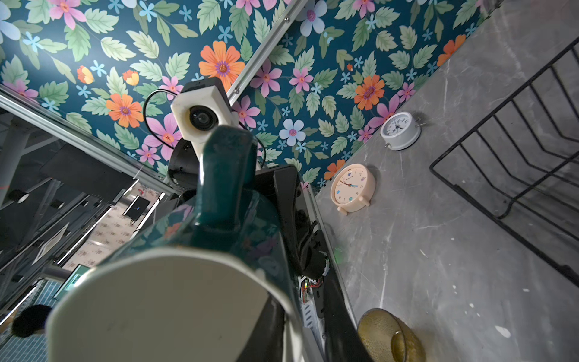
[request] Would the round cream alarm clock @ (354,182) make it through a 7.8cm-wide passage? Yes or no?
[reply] No
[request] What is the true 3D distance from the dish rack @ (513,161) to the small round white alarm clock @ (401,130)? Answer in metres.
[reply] 0.217m
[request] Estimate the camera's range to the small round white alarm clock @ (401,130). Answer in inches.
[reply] 19.9in
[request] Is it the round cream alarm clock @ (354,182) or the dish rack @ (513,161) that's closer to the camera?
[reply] The dish rack
